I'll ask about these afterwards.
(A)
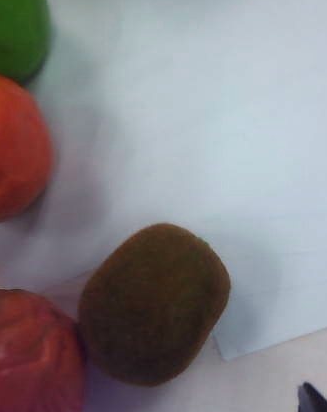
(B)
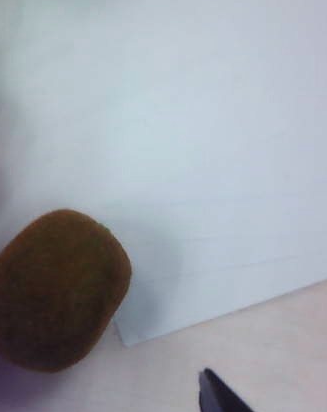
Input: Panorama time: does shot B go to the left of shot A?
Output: No
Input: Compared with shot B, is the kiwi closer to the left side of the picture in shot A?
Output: No
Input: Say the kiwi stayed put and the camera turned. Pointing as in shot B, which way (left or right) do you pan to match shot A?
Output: Left
